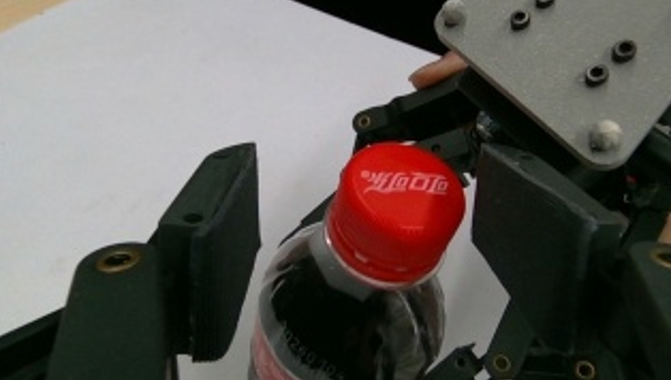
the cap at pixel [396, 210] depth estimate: 4.4 inches
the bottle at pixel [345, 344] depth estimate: 5.2 inches
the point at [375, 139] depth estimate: 7.4 inches
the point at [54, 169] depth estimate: 12.9 inches
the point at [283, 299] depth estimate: 5.4 inches
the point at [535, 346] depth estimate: 5.9 inches
